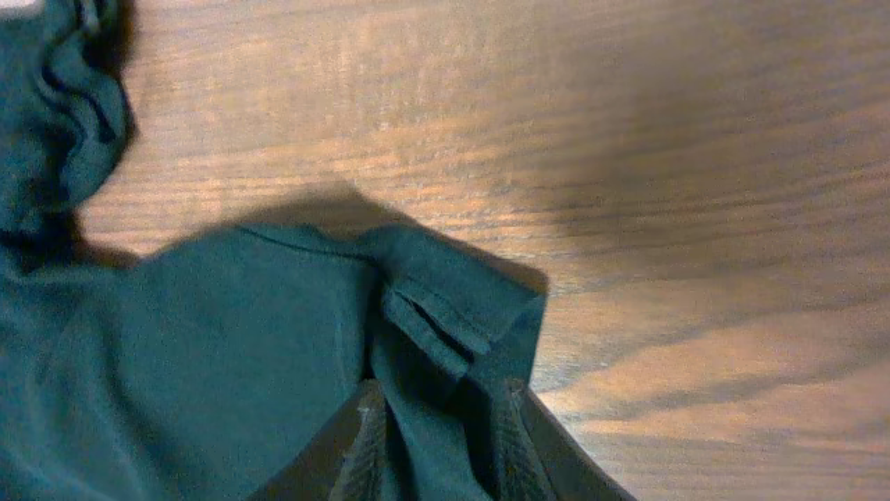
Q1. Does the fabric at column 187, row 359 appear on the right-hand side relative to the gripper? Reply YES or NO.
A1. NO

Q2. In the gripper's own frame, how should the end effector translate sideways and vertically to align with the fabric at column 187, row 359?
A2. left by 12.3 cm / down by 6.7 cm

